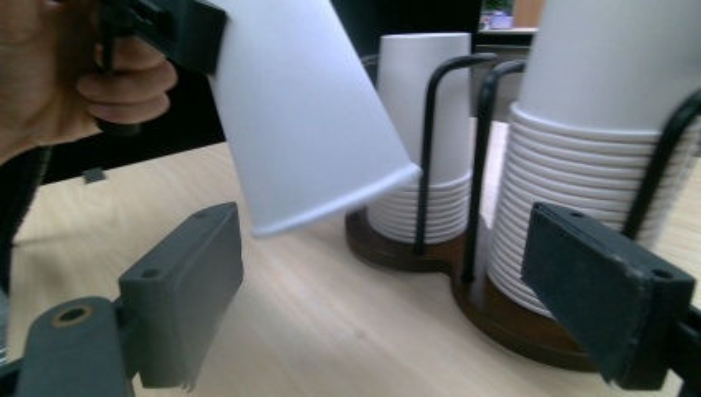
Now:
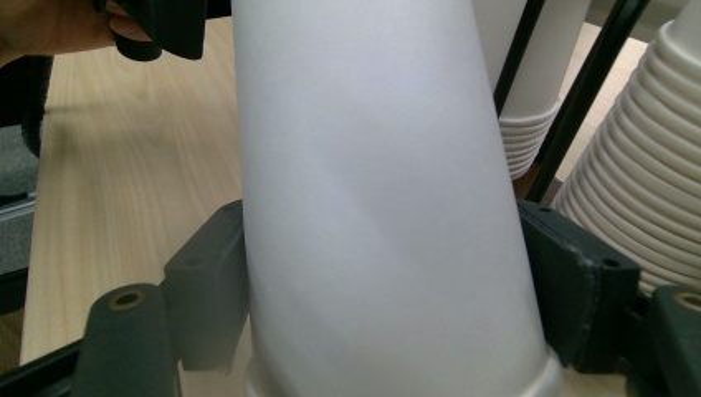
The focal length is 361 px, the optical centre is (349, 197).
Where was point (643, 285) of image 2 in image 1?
hidden
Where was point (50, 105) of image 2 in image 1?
[20, 239]
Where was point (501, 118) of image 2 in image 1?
[429, 185]
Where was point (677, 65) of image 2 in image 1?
[525, 123]
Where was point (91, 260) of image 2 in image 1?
hidden
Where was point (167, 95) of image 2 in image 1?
[138, 218]
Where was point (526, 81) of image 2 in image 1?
[442, 155]
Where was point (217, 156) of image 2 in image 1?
hidden
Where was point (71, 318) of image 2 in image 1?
out of view
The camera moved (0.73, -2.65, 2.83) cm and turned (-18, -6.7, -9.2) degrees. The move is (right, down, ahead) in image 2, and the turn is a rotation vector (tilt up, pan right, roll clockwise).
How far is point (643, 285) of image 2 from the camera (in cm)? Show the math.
Same point in image 1: hidden, so can't triangulate
Depth by eye ≈ 13.1 cm
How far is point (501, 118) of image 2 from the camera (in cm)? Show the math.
Same point in image 1: (429, 185)
Lens distortion: small
Corrected for the turn = (429, 185) rotated by (18, 6.7, 9.2) degrees = (492, 82)
Disparity in y = 82 - 118 = -36 px
Pixels from centre = 82 - 197 = -115 px
Depth = (focal length · move down - pixels from centre · move ahead) / disparity = (361 · (-2.65) - (-115) · 2.83) / (-36) = (-956.65 - (-325.45)) / (-36) = -631.2 / (-36) = 17.5 cm
